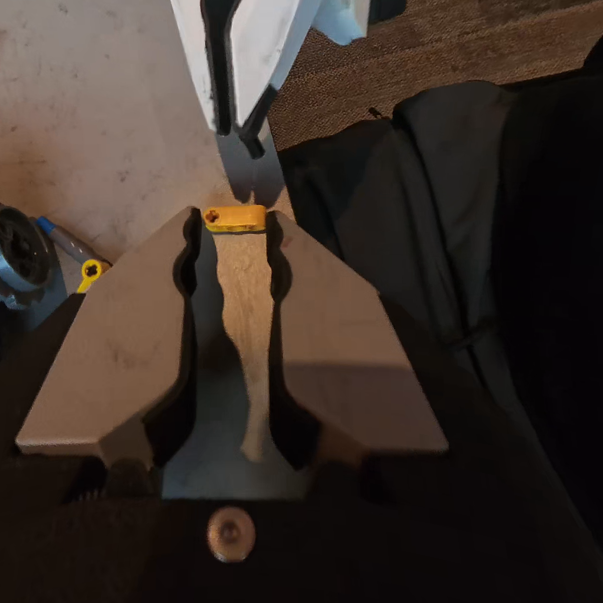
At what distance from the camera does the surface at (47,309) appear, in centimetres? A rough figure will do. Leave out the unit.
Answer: 14
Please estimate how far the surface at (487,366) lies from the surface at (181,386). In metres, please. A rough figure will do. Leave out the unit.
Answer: 0.21
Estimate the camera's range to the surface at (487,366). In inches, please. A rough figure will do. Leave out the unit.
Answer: 10
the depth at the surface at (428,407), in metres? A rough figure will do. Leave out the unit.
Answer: 0.08
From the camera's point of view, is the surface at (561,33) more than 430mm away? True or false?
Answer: True
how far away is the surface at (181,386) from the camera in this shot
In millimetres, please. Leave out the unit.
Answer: 73
